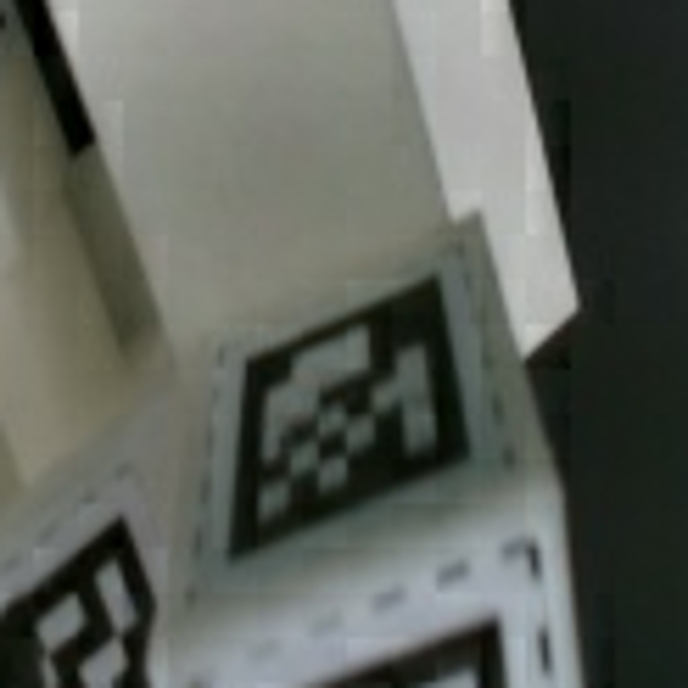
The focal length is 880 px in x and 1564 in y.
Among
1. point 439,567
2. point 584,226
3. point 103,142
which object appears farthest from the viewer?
point 584,226

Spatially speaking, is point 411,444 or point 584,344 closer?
point 411,444

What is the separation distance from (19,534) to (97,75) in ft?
0.113

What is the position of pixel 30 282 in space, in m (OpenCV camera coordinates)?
(-0.060, -0.007, 0.170)

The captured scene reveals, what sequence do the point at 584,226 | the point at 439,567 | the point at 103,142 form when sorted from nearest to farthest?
the point at 439,567, the point at 103,142, the point at 584,226

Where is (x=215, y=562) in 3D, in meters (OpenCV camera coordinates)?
(-0.011, 0.010, 0.075)

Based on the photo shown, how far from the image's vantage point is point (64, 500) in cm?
10.5

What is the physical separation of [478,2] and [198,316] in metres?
0.089

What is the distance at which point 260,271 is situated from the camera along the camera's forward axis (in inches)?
3.79

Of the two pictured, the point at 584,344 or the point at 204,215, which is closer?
the point at 204,215

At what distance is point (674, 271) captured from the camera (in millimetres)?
202

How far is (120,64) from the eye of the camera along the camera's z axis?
0.090 metres

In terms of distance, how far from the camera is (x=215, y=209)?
94 millimetres

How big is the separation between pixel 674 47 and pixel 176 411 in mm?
133

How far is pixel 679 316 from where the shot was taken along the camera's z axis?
204mm

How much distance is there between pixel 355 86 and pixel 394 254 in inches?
0.45

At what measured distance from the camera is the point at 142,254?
95 millimetres

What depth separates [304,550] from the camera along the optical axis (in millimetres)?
73

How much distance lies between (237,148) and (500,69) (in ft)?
0.295

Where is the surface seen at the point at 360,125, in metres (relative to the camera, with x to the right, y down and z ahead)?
(0.002, -0.013, 0.093)

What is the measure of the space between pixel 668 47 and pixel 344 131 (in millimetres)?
122

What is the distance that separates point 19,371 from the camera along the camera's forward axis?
0.552ft

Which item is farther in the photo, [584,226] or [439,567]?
[584,226]
